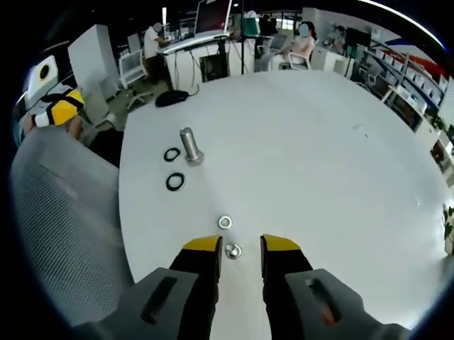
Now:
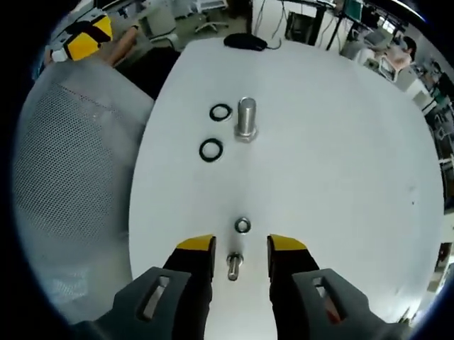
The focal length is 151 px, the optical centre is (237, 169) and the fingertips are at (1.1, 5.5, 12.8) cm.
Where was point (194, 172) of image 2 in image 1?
[168, 202]
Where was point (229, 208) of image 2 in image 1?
[207, 215]
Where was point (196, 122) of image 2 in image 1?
[156, 167]
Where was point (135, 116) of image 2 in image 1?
[107, 184]
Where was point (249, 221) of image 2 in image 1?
[228, 218]
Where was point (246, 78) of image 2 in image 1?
[181, 123]
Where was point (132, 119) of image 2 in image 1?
[105, 185]
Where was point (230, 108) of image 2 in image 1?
[178, 149]
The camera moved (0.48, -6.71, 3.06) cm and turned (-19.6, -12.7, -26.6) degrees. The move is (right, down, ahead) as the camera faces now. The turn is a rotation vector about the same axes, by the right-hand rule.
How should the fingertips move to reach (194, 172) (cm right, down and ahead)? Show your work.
Match in image 1: (168, 202)
Lens distortion: small
With the camera's turn undone = (168, 202) rotated by (19.6, 12.7, 26.6) degrees = (208, 126)
Disparity in y = 126 - 172 = -46 px
Pixels from centre = 126 - 169 = -43 px
Depth = (focal length · move down - pixels from centre · move ahead) / disparity = (151 · (-6.71) - (-43) · 3.06) / (-46) = (-1013.21 - (-131.58)) / (-46) = -881.63 / (-46) = 19.2 cm
Right of the camera ≈ -5.6 cm
Down from the camera ≈ 0.4 cm
From the fingertips = (right, down, depth) - fingertips = (-5.6, 0.4, 19.2) - (1.1, 5.5, 12.8) = (-6.7, -5.1, 6.4) cm
Between the fingers? no
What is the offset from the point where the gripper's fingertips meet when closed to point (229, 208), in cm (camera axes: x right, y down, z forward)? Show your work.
Match in image 1: (207, 215)
Lens distortion: small
With the camera's turn undone = (207, 215) rotated by (19.6, 12.7, 26.6) degrees = (236, 153)
Disparity in y = 153 - 208 = -55 px
Pixels from centre = 153 - 169 = -16 px
Depth = (focal length · move down - pixels from centre · move ahead) / disparity = (151 · (-6.71) - (-16) · 3.06) / (-55) = (-1013.21 - (-48.96)) / (-55) = -964.25 / (-55) = 17.5 cm
Right of the camera ≈ -0.9 cm
Down from the camera ≈ 4.7 cm
From the fingertips = (right, down, depth) - fingertips = (-0.9, 4.7, 17.5) - (1.1, 5.5, 12.8) = (-2.0, -0.8, 4.7) cm
Between the fingers? no
